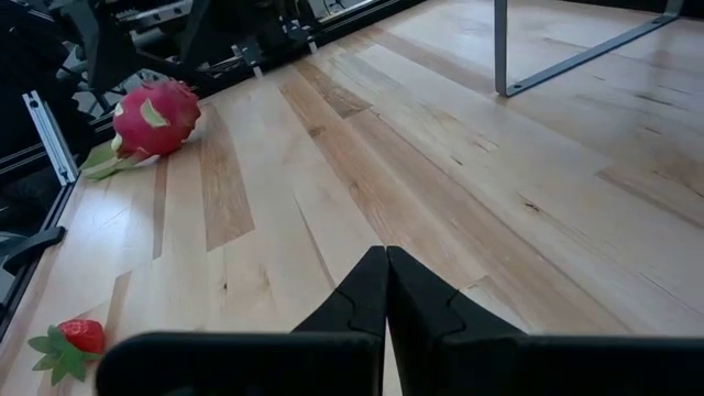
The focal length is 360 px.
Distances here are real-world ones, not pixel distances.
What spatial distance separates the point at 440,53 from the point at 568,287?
0.38m

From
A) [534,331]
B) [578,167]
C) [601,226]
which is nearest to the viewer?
[534,331]

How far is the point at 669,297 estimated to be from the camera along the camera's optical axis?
0.592ft

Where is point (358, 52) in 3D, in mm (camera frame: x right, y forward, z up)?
(9, 580, 240)

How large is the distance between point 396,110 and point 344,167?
0.344 ft

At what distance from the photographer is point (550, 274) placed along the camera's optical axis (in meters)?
0.21

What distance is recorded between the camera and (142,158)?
0.48m

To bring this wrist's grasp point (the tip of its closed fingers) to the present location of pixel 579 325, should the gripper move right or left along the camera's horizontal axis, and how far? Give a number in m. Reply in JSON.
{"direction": "right", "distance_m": 0.107}

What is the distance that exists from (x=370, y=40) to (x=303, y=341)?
0.64m

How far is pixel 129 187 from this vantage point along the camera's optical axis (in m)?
0.45

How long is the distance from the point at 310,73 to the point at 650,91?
433 mm

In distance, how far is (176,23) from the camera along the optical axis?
0.30 m

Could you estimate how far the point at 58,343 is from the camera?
0.775ft

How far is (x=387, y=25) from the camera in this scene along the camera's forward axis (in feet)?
2.10

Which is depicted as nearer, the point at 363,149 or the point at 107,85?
the point at 107,85

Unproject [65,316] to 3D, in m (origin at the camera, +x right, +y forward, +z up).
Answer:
(-0.246, 0.302, -0.100)

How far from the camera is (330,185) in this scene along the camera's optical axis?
33.4 centimetres

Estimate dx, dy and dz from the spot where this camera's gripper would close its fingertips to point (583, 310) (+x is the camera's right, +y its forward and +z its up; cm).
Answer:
(11.2, 7.8, -4.0)

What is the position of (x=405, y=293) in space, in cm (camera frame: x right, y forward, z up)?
(1.1, 7.5, -2.0)

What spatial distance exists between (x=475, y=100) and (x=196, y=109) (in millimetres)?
363

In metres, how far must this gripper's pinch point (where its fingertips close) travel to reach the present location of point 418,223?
0.16

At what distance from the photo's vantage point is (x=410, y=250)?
0.823 ft

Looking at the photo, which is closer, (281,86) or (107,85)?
(107,85)

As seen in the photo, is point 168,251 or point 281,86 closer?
point 168,251

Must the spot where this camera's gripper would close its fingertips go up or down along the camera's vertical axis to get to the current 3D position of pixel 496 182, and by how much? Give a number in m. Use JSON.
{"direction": "up", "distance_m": 0.032}

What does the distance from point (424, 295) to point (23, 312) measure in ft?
1.35

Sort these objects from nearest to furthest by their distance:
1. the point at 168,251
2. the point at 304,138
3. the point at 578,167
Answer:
the point at 578,167
the point at 168,251
the point at 304,138
